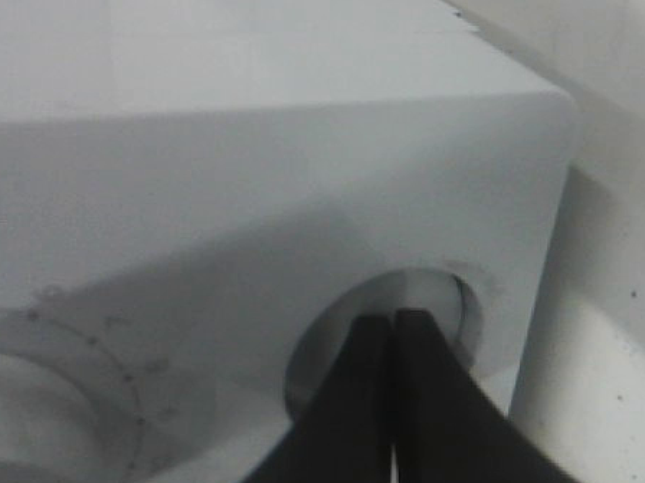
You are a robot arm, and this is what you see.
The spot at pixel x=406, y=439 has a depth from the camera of 8.5 centimeters.
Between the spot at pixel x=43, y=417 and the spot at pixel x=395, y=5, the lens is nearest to the spot at pixel x=43, y=417.
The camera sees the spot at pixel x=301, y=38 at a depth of 11.8 centimeters.
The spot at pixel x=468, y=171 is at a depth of 10.7 centimeters.
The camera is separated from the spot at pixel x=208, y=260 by 9.8 centimeters.
